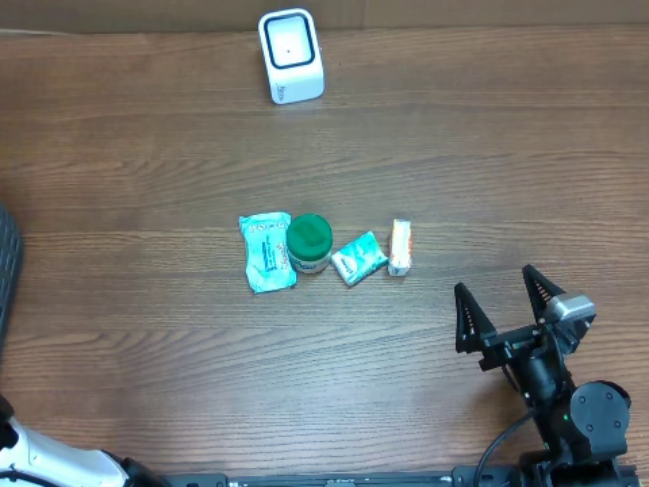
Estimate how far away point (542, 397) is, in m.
0.67
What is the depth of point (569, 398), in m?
0.60
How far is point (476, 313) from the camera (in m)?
0.69
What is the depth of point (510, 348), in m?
0.67
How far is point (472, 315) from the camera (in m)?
0.69
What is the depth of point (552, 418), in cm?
63.7
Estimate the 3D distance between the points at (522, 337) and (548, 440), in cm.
11.2
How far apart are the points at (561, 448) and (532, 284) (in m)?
0.20
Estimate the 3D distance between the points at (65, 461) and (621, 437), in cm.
52.6
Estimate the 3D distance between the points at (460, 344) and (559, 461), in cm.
15.8
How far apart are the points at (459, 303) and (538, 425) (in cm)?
15.8
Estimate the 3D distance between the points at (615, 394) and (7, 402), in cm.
55.3
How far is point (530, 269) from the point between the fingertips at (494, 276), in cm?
4.7
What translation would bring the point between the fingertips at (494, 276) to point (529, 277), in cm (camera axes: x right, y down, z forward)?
4.7, 0.2, 1.2
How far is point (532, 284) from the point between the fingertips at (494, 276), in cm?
5.2
